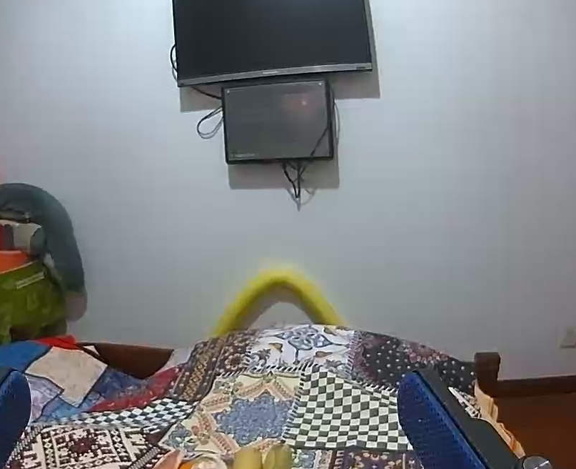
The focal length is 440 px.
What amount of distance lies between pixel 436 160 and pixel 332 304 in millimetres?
666

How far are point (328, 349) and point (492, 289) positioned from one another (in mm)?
1042

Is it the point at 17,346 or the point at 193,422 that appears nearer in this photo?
the point at 193,422

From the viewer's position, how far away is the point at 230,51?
150.4 cm

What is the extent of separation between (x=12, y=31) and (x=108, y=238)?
117.1 cm

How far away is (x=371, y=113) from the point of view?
1.540 meters

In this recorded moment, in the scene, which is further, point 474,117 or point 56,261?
point 56,261

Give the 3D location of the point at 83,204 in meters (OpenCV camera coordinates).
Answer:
(-0.877, -0.137, 1.761)

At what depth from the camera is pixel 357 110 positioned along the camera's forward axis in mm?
1546

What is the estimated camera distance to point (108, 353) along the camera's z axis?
115.5 cm

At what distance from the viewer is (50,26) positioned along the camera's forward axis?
1660mm

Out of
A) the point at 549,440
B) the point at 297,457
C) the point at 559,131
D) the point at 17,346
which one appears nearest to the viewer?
the point at 297,457

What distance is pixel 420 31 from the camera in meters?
1.460

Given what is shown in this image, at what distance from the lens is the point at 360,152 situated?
5.152 ft

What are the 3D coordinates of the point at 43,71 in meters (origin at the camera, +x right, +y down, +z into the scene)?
(-1.086, -0.764, 1.698)

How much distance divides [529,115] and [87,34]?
5.995 ft

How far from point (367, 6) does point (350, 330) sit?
119.2 cm

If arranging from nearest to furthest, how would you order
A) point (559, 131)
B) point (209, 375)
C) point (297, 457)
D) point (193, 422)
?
point (297, 457) < point (193, 422) < point (209, 375) < point (559, 131)

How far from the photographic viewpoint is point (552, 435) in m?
1.323

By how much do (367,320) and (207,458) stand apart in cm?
129.6

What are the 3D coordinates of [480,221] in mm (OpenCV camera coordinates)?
(721, -53, 1541)

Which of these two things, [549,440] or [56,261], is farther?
[56,261]

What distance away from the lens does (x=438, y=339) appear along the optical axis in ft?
5.378
